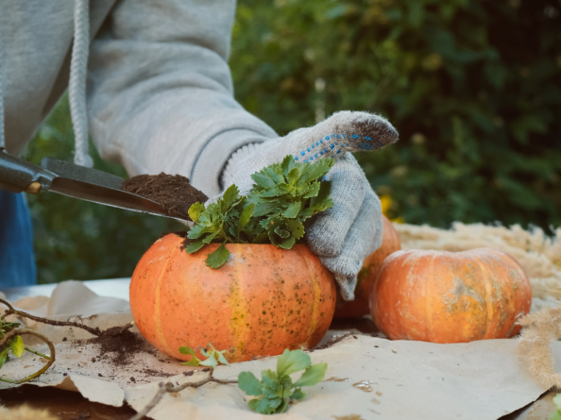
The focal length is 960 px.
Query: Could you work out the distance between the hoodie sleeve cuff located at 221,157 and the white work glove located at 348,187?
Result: 15.8 cm
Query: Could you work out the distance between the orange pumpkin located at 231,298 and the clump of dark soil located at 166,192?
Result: 12.8 cm
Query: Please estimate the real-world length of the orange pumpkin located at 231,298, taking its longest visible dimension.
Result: 17.0 cm
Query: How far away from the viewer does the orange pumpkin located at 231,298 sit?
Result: 78.8 cm
